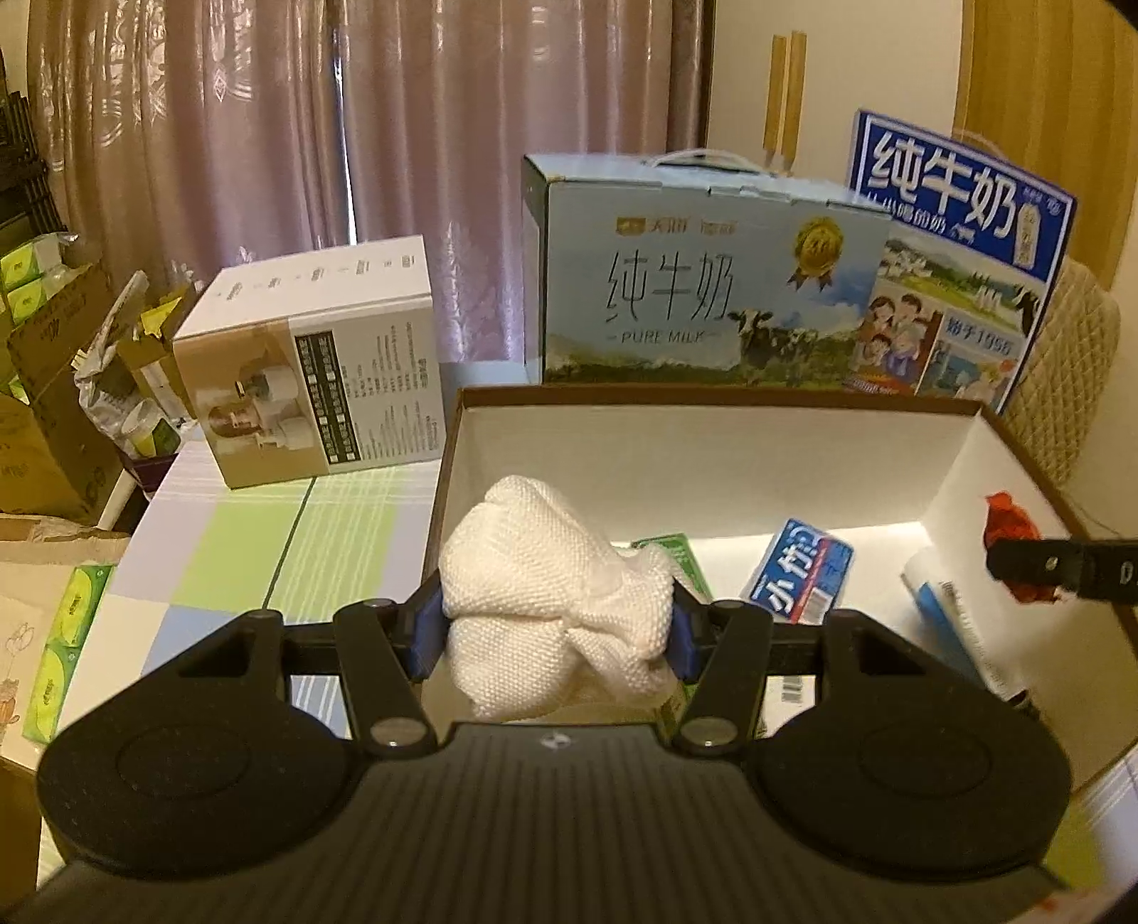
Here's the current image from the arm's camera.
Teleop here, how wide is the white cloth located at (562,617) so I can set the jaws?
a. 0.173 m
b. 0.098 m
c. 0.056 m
c
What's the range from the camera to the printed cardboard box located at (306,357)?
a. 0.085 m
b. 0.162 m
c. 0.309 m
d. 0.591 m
c
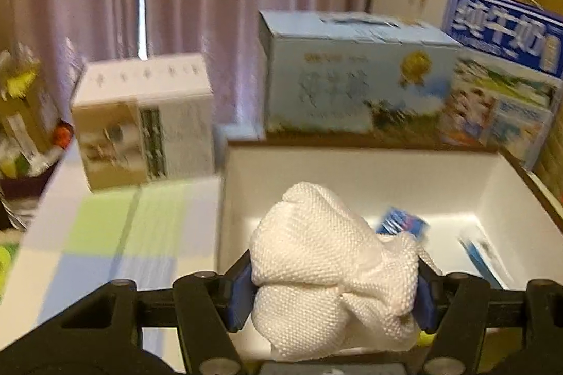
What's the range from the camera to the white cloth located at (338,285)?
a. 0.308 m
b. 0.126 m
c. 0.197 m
b
